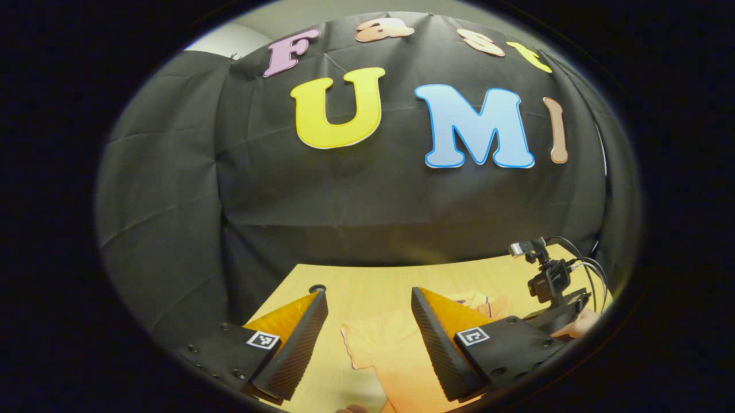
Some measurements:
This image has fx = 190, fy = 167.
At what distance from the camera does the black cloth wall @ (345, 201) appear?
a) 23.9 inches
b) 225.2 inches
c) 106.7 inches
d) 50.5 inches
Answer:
a
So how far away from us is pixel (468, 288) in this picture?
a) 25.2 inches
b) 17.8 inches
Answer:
b
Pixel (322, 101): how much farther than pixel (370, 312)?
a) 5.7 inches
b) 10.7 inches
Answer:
a
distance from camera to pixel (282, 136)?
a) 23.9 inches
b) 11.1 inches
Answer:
a
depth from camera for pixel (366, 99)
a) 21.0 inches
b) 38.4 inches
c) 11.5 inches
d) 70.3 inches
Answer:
a
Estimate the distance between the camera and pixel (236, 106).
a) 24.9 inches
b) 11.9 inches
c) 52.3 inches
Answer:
a
